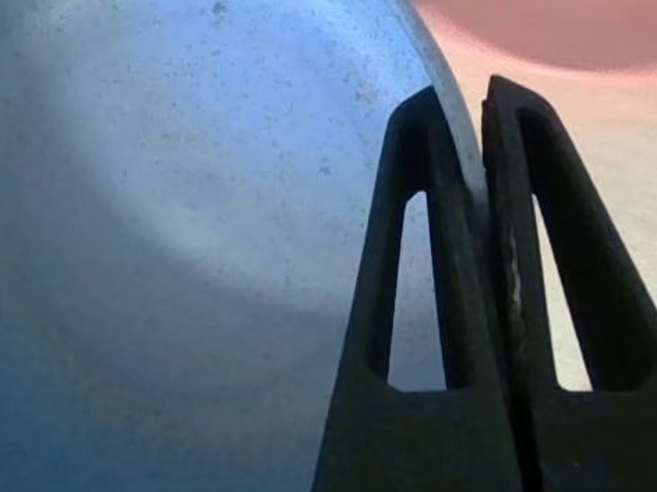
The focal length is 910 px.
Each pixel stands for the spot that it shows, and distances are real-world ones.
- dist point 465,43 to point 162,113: 16 centimetres
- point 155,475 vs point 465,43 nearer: point 155,475
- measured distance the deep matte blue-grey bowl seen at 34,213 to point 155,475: 6 centimetres
